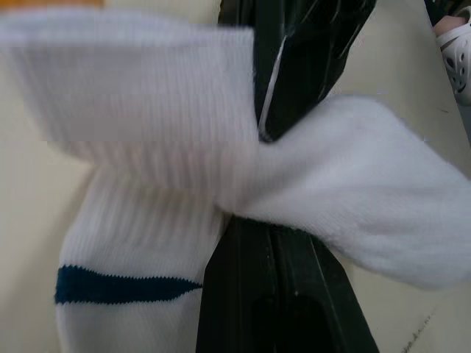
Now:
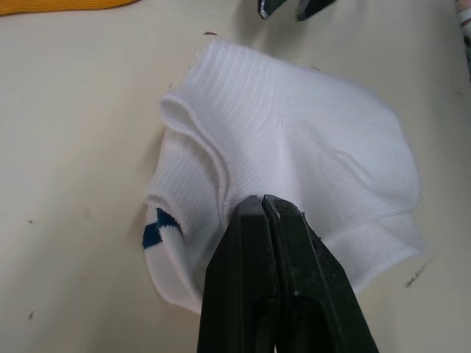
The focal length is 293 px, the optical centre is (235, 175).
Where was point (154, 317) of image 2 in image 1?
out of view
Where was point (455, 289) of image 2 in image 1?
out of view
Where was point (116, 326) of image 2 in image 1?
out of view
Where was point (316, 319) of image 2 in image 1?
on the gripper
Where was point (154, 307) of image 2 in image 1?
out of view
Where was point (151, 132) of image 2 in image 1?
[79, 170]
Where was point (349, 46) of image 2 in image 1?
hidden
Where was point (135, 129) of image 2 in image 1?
[59, 168]
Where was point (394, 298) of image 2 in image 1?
out of view
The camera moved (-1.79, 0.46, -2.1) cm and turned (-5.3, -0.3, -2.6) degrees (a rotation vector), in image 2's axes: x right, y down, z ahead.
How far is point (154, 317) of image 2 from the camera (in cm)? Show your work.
Match in image 1: out of view, so can't triangulate
Depth by eye ≈ 8.8 cm
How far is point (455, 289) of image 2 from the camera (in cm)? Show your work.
Match in image 1: out of view, so can't triangulate
Depth by eye ≈ 11.3 cm
